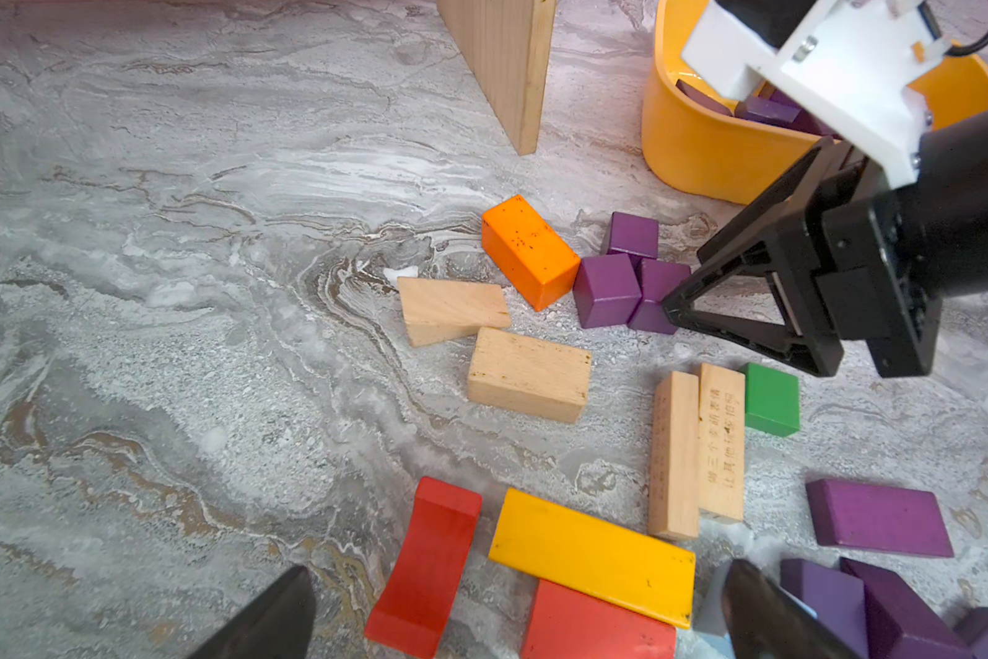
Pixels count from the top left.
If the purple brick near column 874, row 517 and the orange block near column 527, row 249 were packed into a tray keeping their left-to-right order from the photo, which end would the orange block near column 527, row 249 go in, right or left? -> Left.
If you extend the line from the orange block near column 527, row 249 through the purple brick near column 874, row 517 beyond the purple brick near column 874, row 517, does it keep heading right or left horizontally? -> Right.
